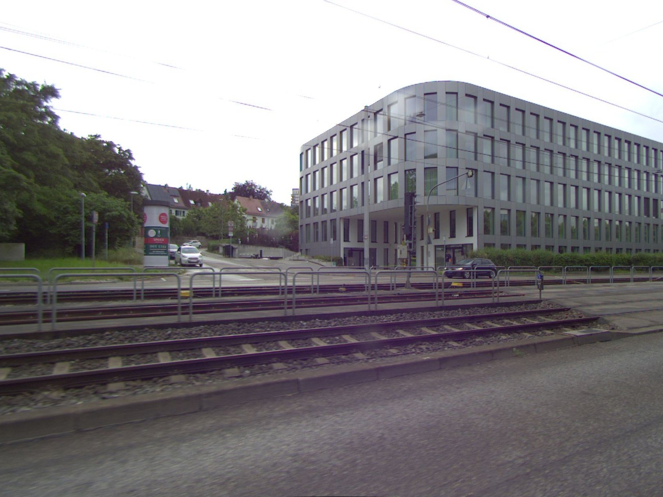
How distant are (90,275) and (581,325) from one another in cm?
2031

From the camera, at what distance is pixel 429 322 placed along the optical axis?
9.04 metres

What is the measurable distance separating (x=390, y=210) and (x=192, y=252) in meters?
22.8

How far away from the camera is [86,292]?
1193 centimetres

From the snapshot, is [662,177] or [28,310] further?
[662,177]

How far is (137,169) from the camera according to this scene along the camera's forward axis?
5258 centimetres

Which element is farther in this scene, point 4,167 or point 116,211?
point 116,211

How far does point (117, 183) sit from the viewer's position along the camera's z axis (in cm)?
4597

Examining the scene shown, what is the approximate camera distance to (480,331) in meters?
7.69

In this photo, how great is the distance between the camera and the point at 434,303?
10.7m

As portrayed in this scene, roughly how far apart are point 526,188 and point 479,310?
39427mm

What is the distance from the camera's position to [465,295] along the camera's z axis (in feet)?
42.9

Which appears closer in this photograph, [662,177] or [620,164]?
[620,164]

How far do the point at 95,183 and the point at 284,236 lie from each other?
1672 inches

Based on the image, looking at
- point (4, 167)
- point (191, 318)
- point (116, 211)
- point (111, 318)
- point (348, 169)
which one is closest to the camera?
point (111, 318)

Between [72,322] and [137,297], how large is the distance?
403 cm

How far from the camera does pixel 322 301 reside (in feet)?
35.5

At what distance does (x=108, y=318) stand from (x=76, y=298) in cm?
397

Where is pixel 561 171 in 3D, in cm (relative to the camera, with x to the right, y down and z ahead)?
(2732, -876, 4797)

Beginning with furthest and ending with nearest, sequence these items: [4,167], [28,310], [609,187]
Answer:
[609,187]
[4,167]
[28,310]

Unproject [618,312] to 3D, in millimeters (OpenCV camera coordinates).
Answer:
(6916, 1472, 9706)

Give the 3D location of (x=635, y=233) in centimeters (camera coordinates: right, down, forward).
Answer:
(4253, -202, 5634)

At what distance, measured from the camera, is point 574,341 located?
6.72m
